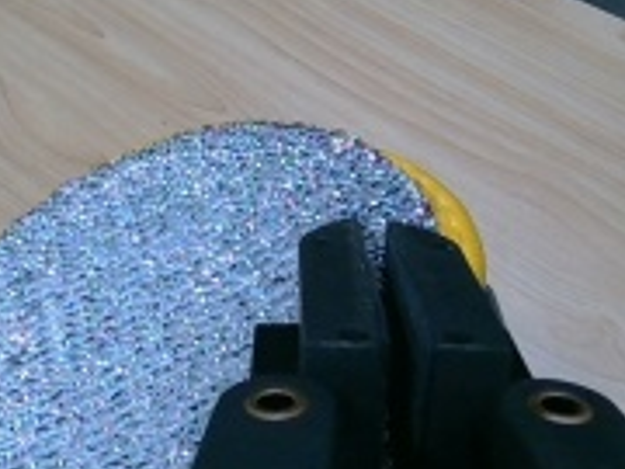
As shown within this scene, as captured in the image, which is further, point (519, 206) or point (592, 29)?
point (592, 29)

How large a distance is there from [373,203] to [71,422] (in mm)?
59

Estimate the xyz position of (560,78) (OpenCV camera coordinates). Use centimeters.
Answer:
(12.3, -7.7, 37.7)

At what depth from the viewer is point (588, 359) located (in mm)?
294

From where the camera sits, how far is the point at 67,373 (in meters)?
0.115

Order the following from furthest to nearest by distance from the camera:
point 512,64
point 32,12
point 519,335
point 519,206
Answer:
point 32,12
point 512,64
point 519,206
point 519,335

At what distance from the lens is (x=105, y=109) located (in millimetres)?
394

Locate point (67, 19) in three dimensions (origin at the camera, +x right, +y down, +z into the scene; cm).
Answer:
(-14.1, -12.4, 43.7)

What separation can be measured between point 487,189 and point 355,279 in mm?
262

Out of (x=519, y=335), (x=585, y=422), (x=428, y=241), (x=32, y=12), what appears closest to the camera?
(x=585, y=422)

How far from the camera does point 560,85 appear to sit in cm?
37.5

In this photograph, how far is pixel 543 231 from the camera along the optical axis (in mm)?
328

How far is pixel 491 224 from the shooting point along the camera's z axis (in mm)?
333

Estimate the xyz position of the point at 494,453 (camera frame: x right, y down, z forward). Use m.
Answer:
(0.018, 0.021, 0.072)

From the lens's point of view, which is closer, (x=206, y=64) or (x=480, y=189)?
(x=480, y=189)

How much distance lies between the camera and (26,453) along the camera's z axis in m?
0.105

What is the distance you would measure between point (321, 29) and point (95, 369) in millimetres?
328

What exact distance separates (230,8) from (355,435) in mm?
383

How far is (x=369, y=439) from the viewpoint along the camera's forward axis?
0.261 feet

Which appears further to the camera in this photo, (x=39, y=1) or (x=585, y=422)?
(x=39, y=1)

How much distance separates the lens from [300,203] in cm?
13.3

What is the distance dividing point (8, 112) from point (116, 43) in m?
0.070

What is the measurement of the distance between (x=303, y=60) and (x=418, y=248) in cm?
31.1
